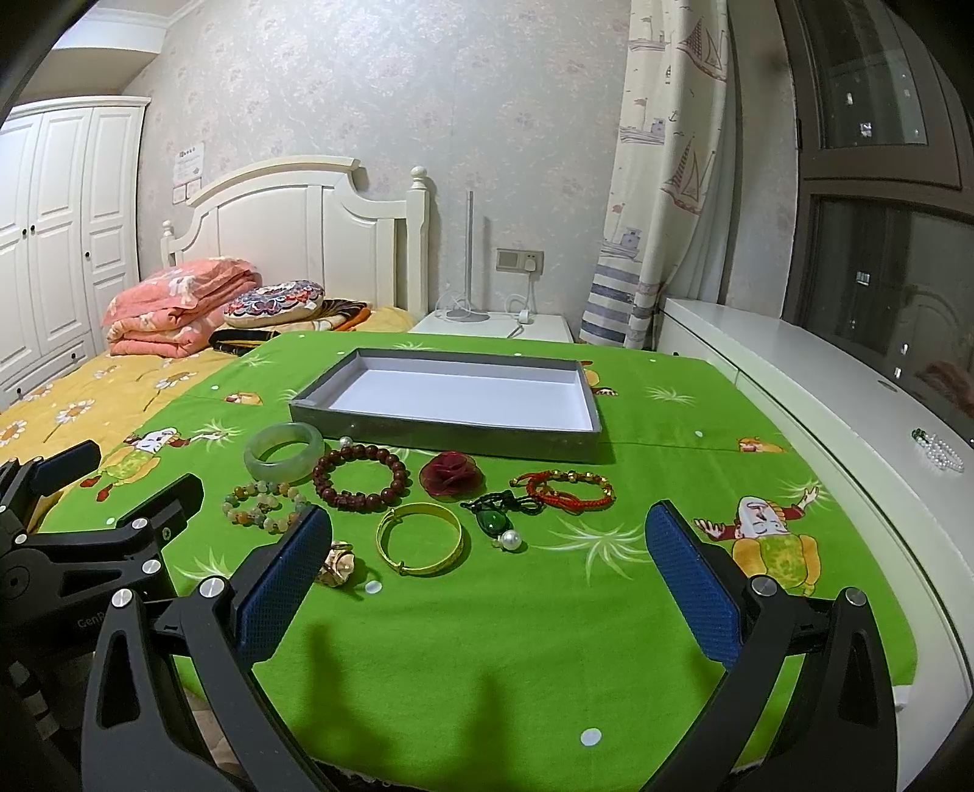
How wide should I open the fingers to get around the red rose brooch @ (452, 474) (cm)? 4.4 centimeters
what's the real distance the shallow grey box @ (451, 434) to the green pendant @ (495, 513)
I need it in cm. 8.9 centimeters
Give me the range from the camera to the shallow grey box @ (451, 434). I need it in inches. 12.6 inches
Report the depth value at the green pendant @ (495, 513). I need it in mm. 256 millimeters
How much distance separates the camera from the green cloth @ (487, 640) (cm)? 17.5 centimeters
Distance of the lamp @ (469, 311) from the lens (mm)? 1381 millimeters
